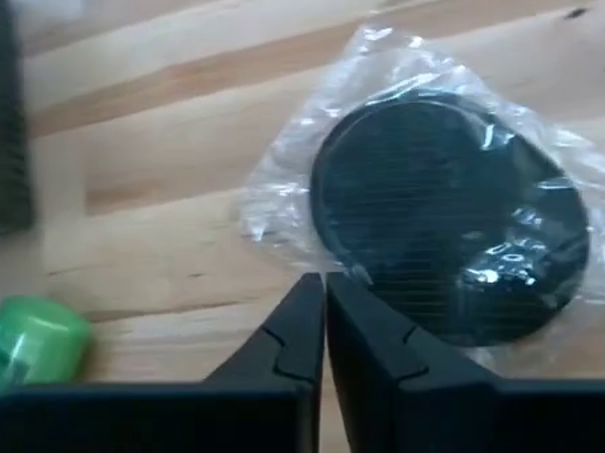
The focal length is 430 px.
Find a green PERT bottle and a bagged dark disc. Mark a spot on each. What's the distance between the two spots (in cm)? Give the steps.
Green PERT bottle: pixel (37, 339), depth: about 16.5 cm
Bagged dark disc: pixel (449, 215), depth: about 15.0 cm
Offset across the image: about 16.0 cm
Depth offset = 16.5 - 15.0 = 1.5 cm
Straight-line distance = sqrt(offset across the image^2 + depth offset^2) = sqrt(16.0^2 + 1.5^2) = 16.1 cm
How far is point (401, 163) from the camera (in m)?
0.157
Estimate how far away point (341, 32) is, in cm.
18.0
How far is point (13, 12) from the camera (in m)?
0.223
